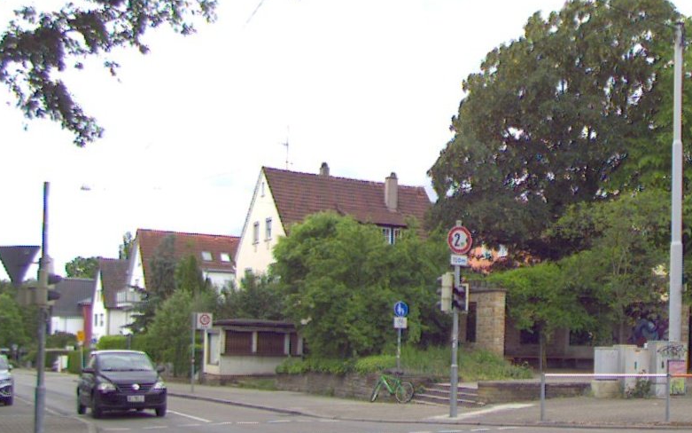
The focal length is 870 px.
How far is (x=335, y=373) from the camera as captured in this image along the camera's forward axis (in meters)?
29.4

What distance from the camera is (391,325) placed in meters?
29.1

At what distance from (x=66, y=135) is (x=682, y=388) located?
16.0 m

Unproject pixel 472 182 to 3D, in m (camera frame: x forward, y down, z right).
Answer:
(40.67, -1.53, 5.95)

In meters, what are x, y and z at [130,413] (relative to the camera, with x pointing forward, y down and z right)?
(19.28, 4.14, -4.62)

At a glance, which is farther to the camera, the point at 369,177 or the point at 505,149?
the point at 369,177

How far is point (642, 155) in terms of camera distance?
35.7 metres

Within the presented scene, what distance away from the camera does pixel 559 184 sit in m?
37.5

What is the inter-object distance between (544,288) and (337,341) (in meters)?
8.04

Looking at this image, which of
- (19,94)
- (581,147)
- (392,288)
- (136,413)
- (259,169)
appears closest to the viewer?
(19,94)

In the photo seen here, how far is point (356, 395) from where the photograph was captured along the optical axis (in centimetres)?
2449

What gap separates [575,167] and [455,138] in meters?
7.99

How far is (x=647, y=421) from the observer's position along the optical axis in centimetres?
1642

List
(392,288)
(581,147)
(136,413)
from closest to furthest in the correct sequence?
(136,413)
(392,288)
(581,147)

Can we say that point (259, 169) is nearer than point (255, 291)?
No

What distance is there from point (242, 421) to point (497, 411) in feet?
17.4

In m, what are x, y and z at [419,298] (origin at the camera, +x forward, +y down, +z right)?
(31.09, 2.82, 2.67)

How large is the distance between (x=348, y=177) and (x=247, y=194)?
20.4 feet

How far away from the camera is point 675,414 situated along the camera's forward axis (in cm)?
1670

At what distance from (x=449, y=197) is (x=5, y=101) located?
84.0 ft

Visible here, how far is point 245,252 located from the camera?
54.8 metres

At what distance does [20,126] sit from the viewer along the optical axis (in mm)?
14110

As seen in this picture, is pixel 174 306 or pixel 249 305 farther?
pixel 174 306
